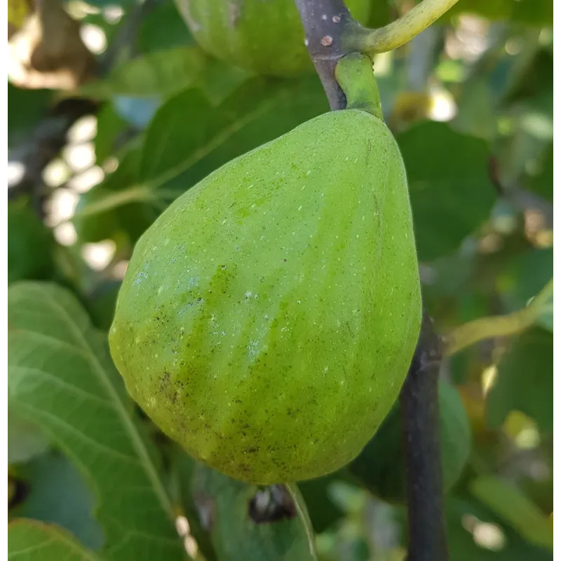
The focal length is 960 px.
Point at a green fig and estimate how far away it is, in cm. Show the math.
Position in the image: (278, 305)
Edge pixels: (207, 463), (372, 77)
Size in the image = sqrt((372 - 207)^2 + (463 - 77)^2) = 420 px
Physical size: about 6.3 cm
Depth = focal length * physical size / size in the image = 960 * 6.3 / 420 = 14.4 cm
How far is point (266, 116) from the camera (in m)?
0.206
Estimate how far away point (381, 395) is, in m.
0.147
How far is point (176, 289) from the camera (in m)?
0.143
